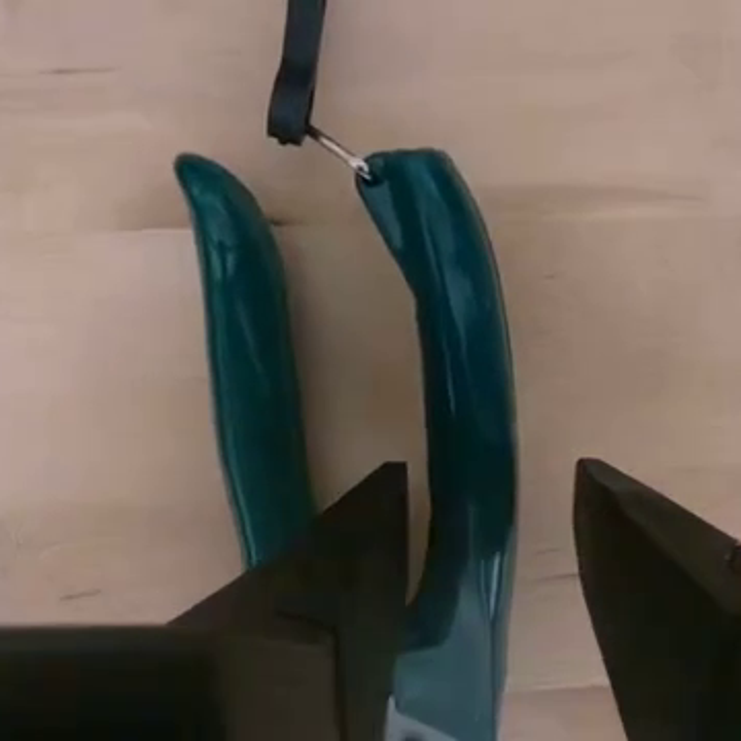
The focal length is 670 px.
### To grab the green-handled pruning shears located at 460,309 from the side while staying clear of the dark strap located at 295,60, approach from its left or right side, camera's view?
Right.

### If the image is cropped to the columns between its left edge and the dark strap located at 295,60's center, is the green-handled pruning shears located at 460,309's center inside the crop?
No.

